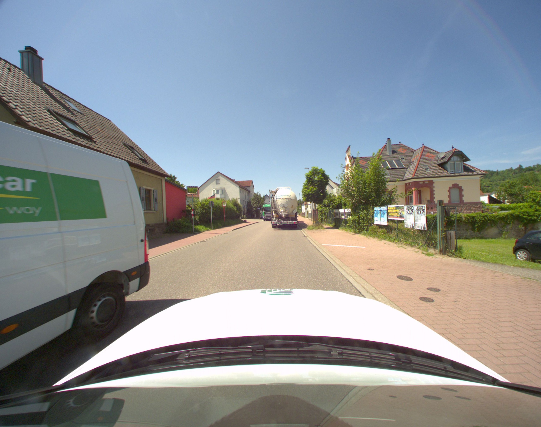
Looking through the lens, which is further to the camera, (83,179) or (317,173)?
(317,173)

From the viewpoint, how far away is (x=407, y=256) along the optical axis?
243 inches

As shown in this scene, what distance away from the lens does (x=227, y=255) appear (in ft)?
24.8

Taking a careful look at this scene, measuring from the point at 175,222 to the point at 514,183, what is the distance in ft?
288

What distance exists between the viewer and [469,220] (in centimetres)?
2197

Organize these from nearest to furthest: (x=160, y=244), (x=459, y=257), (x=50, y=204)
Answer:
(x=50, y=204) → (x=160, y=244) → (x=459, y=257)

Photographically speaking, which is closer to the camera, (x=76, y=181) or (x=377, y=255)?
(x=76, y=181)

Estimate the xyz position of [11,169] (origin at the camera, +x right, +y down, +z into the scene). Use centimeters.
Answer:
(-239, -39, 184)

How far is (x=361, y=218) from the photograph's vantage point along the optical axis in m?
12.0

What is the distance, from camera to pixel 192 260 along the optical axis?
6900 millimetres

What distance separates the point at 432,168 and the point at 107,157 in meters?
35.5

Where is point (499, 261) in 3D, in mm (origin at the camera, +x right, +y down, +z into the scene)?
(6836, 1474, 6141)

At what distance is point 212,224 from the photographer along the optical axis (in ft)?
64.2

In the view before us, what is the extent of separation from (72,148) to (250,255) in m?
5.56

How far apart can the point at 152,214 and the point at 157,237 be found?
1.43 feet

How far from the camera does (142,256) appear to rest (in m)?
3.34

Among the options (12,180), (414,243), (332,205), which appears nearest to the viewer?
(12,180)

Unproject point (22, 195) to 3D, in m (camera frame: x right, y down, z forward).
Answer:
(-2.31, -0.15, 1.85)

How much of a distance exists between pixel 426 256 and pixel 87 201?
7766mm

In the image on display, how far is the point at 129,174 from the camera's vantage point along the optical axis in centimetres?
332

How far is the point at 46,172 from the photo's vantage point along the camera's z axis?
83.1 inches

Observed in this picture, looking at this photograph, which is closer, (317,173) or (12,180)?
(12,180)

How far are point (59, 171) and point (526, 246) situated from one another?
50.5ft
